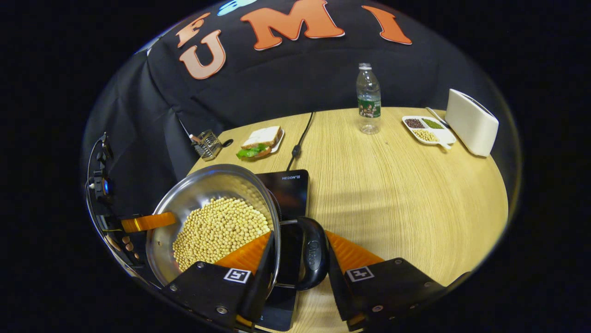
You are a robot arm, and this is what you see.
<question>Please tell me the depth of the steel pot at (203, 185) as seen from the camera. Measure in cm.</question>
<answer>23.4</answer>
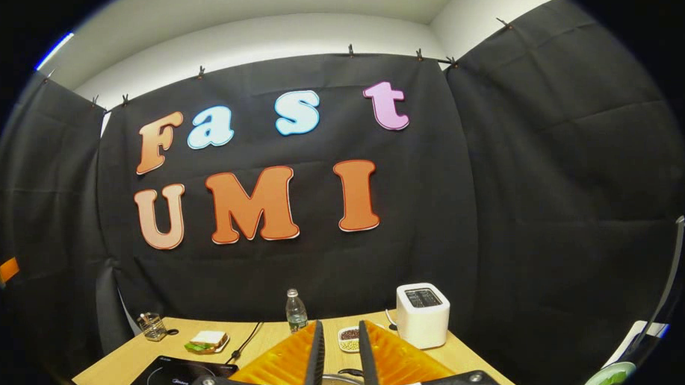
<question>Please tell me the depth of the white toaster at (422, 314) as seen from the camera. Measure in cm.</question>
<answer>48.7</answer>
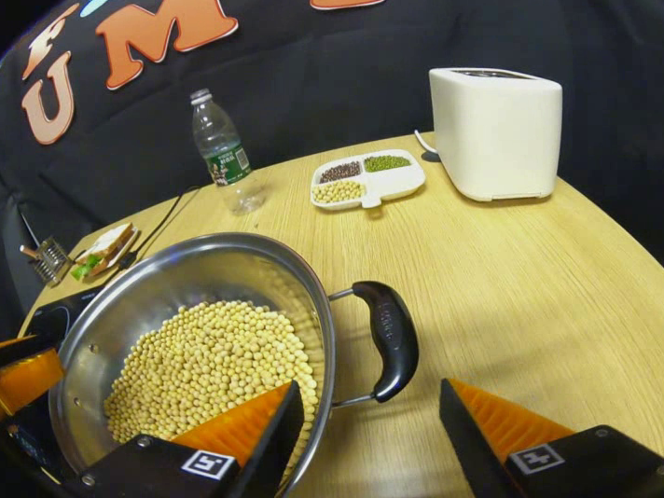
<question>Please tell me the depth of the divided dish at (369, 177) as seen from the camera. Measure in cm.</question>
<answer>38.5</answer>
